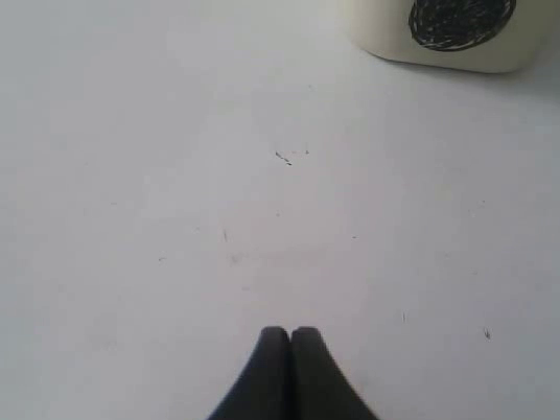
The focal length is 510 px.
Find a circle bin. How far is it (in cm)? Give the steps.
Pixel: (452, 31)
Edges: (350, 36), (544, 36)
Size in pixels = 544 − 350 = 194 px
Real size ≈ 13.8 cm
Distance = focal length × real size / size in pixels = 510 × 13.8 / 194 = 36.3 cm
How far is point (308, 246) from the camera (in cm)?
27.8
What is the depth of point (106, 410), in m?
0.214
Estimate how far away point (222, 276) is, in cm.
25.8
